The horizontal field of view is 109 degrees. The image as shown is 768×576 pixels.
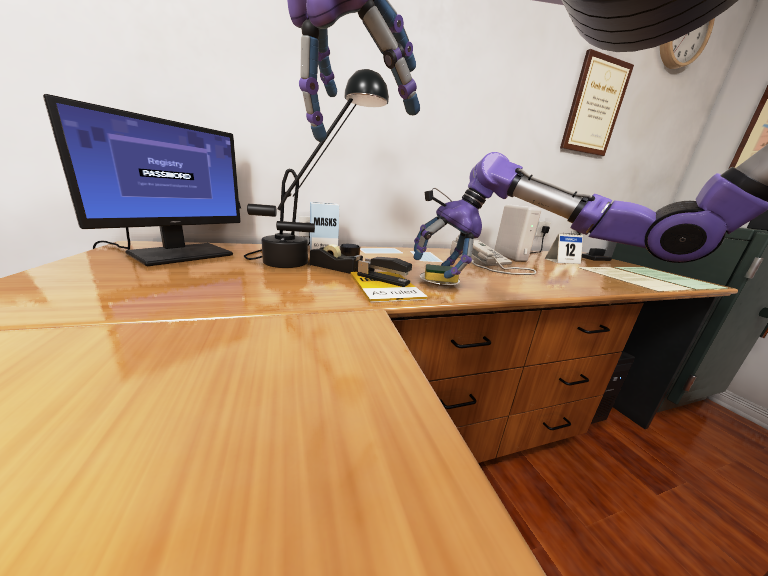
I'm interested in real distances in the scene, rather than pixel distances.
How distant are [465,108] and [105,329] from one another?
4.521ft

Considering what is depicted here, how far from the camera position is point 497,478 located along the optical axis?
1.075 meters

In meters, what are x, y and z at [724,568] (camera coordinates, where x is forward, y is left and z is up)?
(0.863, -1.067, -0.879)

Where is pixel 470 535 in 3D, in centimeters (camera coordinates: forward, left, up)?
(21.5, -6.8, -19.3)

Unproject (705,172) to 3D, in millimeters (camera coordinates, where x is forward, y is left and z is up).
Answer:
(1679, -1960, 704)

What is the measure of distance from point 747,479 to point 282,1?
8.437 feet

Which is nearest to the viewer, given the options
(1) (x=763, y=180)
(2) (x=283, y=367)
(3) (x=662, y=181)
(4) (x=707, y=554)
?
(2) (x=283, y=367)

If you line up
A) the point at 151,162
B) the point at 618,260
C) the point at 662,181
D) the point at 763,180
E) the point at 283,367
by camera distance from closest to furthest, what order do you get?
the point at 283,367 < the point at 763,180 < the point at 151,162 < the point at 618,260 < the point at 662,181

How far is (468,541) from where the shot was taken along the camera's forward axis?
0.211m

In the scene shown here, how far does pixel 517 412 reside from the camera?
1.002 meters

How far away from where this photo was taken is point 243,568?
185 mm

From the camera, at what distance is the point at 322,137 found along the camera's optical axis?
45.6cm

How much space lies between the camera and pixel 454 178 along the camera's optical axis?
1.283 meters

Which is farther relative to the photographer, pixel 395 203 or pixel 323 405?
pixel 395 203

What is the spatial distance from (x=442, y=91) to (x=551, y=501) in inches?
64.59

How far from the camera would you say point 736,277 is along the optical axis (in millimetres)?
1231

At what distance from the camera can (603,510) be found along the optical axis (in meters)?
0.996

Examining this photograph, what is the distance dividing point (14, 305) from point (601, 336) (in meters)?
1.537

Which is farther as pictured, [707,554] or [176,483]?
[707,554]

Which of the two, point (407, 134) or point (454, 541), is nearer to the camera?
point (454, 541)

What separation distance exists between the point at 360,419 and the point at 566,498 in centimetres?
118.7

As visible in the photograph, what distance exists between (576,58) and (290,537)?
6.212ft

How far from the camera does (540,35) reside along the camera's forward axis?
118.1 cm
